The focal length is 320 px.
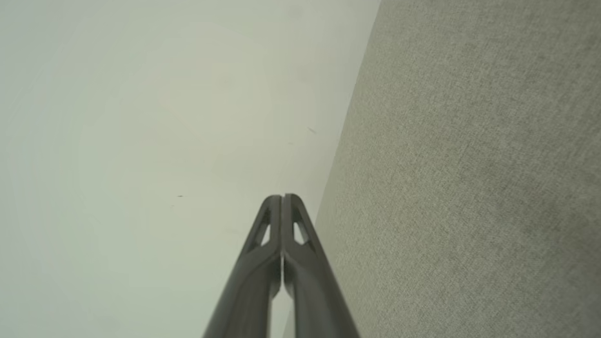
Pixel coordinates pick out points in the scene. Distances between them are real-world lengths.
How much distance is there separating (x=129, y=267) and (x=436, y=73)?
24.65 inches

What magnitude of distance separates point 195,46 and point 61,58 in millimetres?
205

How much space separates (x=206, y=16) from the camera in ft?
1.728

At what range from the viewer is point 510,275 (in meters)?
0.149

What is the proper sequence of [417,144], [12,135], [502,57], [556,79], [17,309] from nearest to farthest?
[556,79] < [502,57] < [417,144] < [12,135] < [17,309]

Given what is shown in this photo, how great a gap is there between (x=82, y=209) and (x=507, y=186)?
636mm

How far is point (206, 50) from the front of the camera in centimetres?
54.3

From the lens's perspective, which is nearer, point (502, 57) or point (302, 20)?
point (502, 57)

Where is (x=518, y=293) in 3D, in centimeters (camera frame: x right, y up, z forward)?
(10.3, -5.9, 14.3)

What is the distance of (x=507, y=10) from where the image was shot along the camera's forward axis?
0.599 feet

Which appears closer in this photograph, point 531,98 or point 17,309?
point 531,98

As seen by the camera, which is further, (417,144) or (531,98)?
(417,144)

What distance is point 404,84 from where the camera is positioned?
0.284 meters

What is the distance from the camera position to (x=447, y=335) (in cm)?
17.6

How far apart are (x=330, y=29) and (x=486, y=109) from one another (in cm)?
42.5

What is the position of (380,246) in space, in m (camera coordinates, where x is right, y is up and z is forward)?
(0.069, -0.066, 0.266)

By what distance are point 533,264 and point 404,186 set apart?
0.116 m

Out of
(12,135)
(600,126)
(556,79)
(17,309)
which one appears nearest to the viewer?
(600,126)

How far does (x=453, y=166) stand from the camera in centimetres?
19.9

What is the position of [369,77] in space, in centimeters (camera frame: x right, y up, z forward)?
(8.0, 10.6, 37.6)

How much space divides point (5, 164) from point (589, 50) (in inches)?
28.26

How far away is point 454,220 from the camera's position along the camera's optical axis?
7.44 inches

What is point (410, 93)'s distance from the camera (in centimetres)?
27.1
